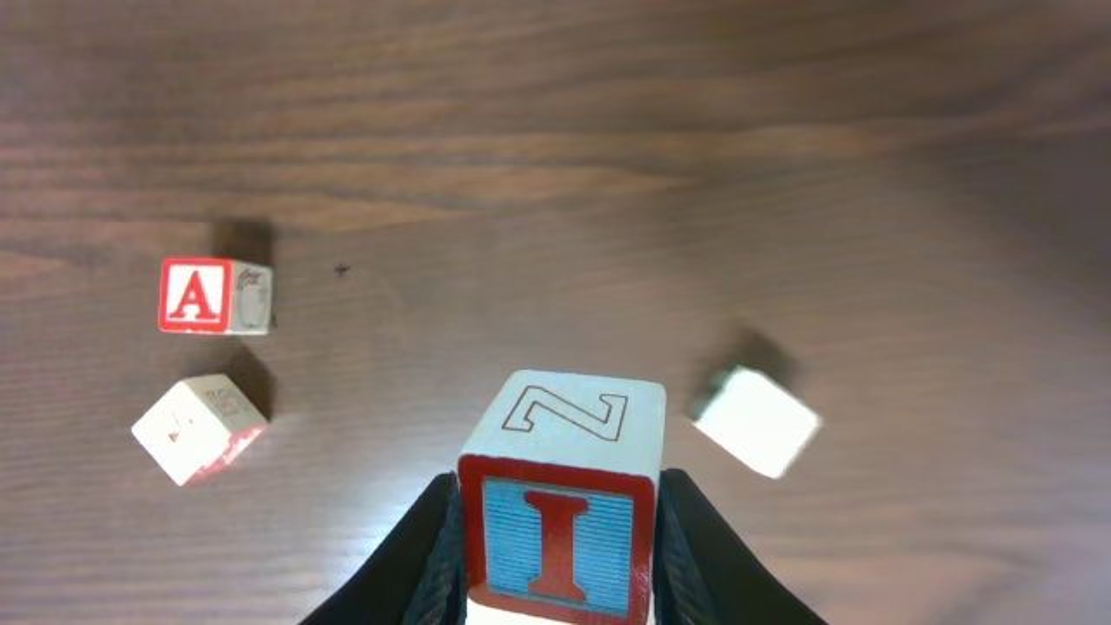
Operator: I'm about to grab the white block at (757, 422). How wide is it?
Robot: 37 mm
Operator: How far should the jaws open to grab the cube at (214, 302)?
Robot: 29 mm
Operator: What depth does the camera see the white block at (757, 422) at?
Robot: 211 mm
